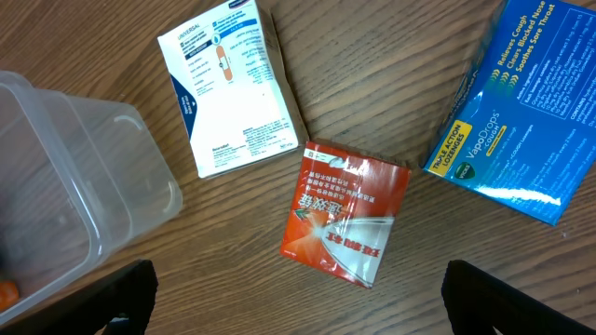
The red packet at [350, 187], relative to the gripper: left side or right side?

I'd say right.

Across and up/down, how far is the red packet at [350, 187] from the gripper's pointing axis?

The gripper should go 1.4 inches to the right and 1.0 inches down.

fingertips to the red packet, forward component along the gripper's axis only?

Estimated 4.1 inches.

